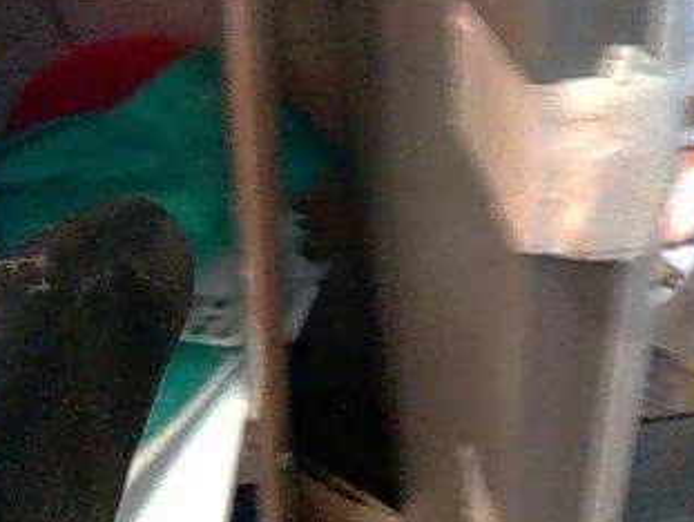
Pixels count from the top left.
- Which sits in front relative to the camera, the spot at x=532, y=128 or the spot at x=121, y=346? Format: JSON
- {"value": "spot at x=121, y=346"}
- Which is nearest the camera out of the spot at x=681, y=456 and the spot at x=527, y=213? Format: JSON
- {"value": "spot at x=527, y=213"}
- Work out how far the spot at x=527, y=213 is from the spot at x=474, y=41. [centimetres] Format: JSON
- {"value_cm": 4.8}
- Let me know the depth of the spot at x=474, y=41. [centimetres] Format: JSON
- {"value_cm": 20.2}
